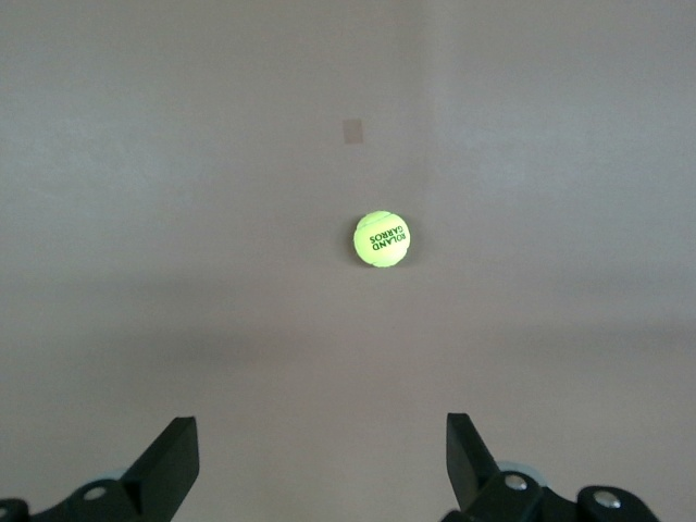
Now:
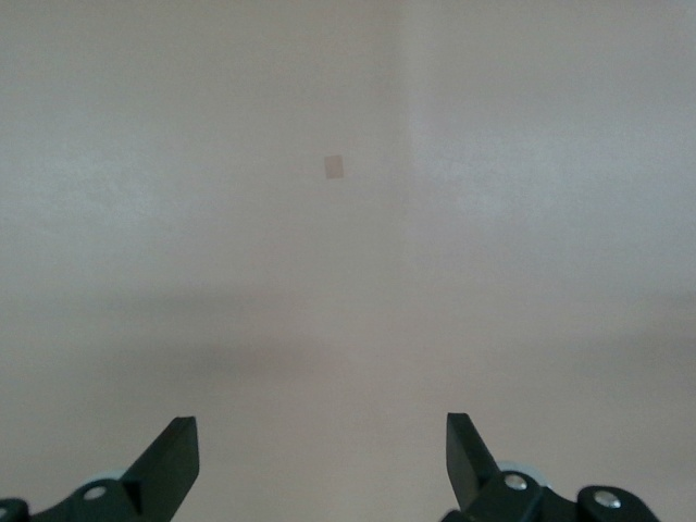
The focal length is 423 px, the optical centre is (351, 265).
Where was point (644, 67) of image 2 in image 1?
[680, 30]
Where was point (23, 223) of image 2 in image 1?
[24, 185]
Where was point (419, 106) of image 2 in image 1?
[443, 67]
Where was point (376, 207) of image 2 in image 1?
[396, 174]
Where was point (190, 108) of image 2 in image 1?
[202, 64]
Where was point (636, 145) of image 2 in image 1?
[666, 113]
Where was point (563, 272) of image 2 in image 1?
[585, 245]
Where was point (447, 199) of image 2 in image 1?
[469, 167]
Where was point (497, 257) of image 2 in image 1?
[519, 228]
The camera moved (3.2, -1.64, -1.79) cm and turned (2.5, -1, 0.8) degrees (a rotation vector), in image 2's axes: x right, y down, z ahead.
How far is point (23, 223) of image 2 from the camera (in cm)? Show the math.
In image 1: (24, 185)
Lens distortion: small
Without the rotation = (24, 185) rotated by (-2.5, 1, -0.8) degrees = (37, 209)
Parallax in x = 37 − 23 = 14 px
Pixels from centre = 37 − 351 = -314 px
Depth = (focal length × move right − pixels from centre × move ahead) / parallax = (423 × 3.2 − (-314) × (-1.79)) / 14 = (1353.6 − 562.06) / 14 = 791.54 / 14 = 56.5 cm
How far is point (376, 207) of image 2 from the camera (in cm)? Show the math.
In image 1: (396, 174)
Lens distortion: small
Without the rotation = (396, 174) rotated by (-2.5, 1, -0.8) degrees = (402, 192)
Parallax in x = 402 − 376 = 26 px
Pixels from centre = 402 − 351 = 51 px
Depth = (focal length × move right − pixels from centre × move ahead) / parallax = (423 × 3.2 − 51 × (-1.79)) / 26 = (1353.6 − (-91.29)) / 26 = 1444.89 / 26 = 55.6 cm
